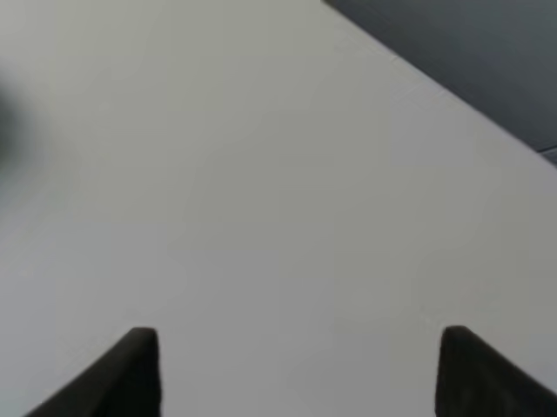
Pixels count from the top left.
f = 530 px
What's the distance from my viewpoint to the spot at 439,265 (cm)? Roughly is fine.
37

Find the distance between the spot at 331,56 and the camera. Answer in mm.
356

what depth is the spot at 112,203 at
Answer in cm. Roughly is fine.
33

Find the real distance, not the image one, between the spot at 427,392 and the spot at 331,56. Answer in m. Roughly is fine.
0.24

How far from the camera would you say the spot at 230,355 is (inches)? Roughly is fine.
14

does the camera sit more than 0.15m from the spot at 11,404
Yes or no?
yes

